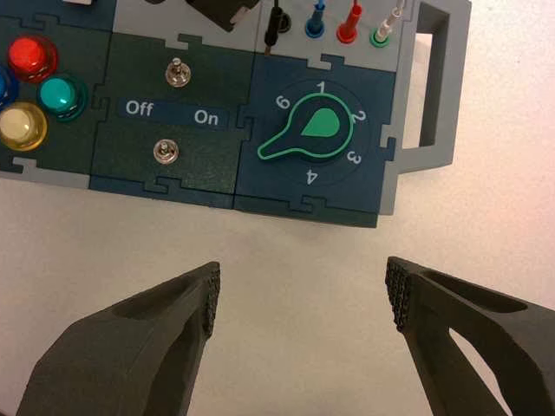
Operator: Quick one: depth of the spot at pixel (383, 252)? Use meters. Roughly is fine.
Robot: 0.33 meters
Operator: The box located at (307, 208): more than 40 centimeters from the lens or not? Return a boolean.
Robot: false
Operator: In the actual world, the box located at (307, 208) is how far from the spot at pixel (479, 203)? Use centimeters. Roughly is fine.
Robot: 19 centimeters
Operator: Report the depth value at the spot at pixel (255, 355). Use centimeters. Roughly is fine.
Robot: 33 centimeters
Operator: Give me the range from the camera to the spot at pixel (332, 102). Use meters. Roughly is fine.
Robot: 0.23 meters
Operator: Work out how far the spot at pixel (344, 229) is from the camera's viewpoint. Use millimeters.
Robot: 333 millimeters
